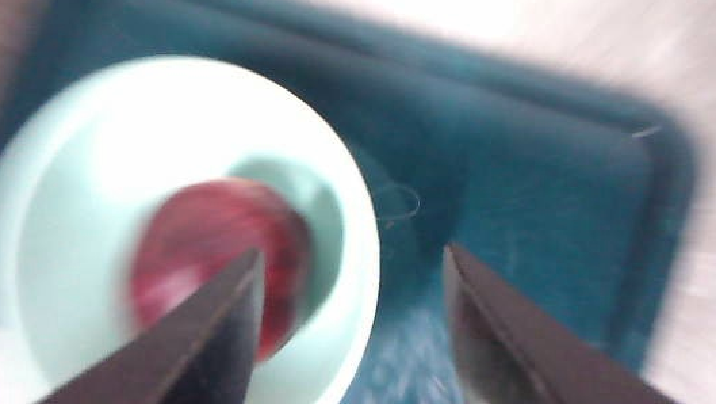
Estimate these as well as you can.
Sideways distance, fingertips to the dark green tray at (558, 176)? Use a full sentence.
The left-right offset of the dark green tray with respect to the end effector is 2.8 in to the right.
How much more forward travel do the fingers need to be level with the dark green tray? Use a full sentence.
The forward distance from the fingertips along the approach axis to the dark green tray is 3.5 in.
Check whether the bowl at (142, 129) sits less than 7.5 in away from the jaw tips.
yes
